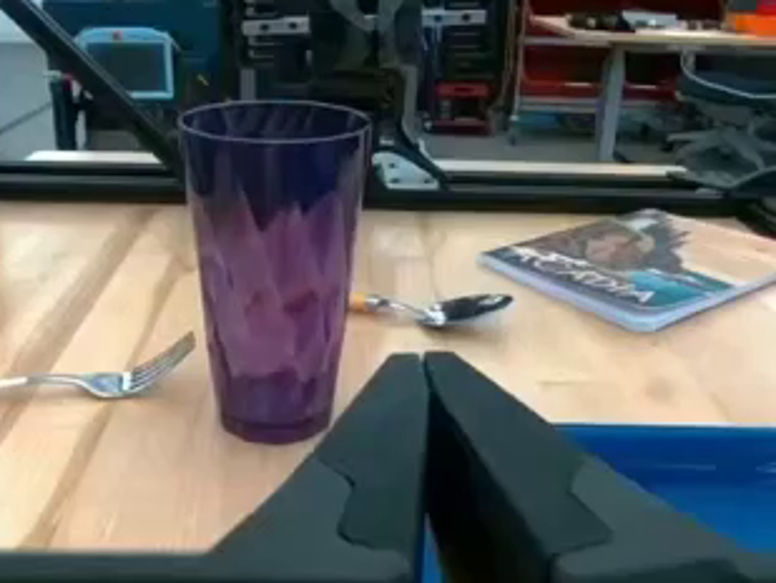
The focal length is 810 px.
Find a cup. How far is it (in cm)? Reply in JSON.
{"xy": [274, 152], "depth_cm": 33.8}
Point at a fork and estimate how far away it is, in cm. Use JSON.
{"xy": [124, 383], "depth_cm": 44.8}
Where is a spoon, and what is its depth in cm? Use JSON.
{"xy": [453, 312], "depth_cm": 52.1}
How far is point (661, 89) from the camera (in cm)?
381.8
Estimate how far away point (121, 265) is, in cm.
60.6
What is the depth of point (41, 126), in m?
3.649
